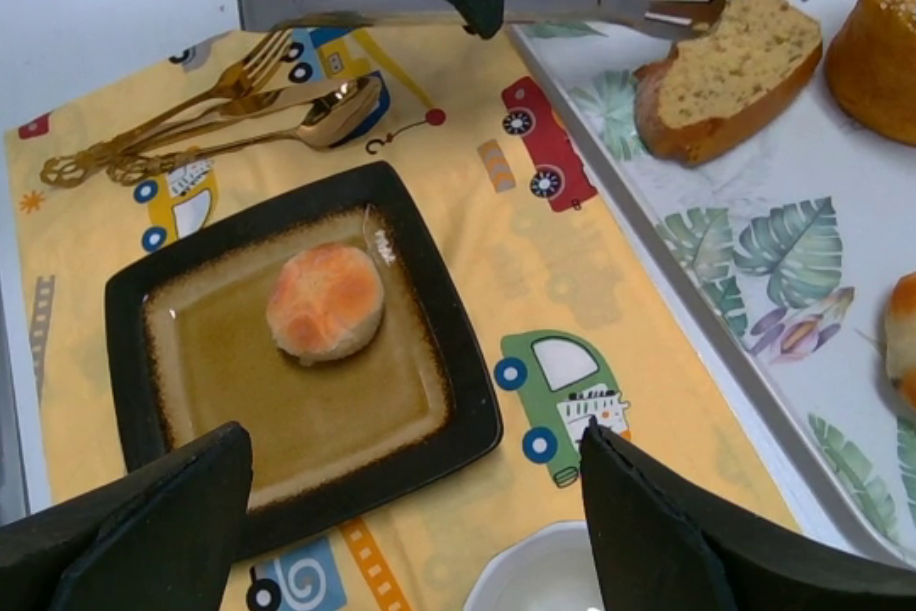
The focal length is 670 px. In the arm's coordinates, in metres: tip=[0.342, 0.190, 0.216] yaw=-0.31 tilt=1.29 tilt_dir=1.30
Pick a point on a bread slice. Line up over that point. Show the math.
Bread slice: pixel (731, 68)
Spot straight below the gripper: (486, 556)
Offset right in the image ≈ 0.149 m
Offset up in the image ≈ 0.260 m
Image right, in the arm's axes = (cos(yaw), sin(yaw)) = (cos(-0.31), sin(-0.31)) = (0.952, -0.305)
Image up, in the arm's axes = (-sin(yaw), cos(yaw)) = (0.305, 0.952)
Move = offset right · image right + offset up · image up = 0.149 · (0.952, -0.305) + 0.260 · (0.305, 0.952) = (0.221, 0.202) m
New position = tip + move = (0.342, 0.190) + (0.221, 0.202) = (0.563, 0.392) m
Length of the move = √(0.221² + 0.202²) = 0.299 m
Lined up before the move (within 0.02 m)? 0.299 ≥ 0.02, so no
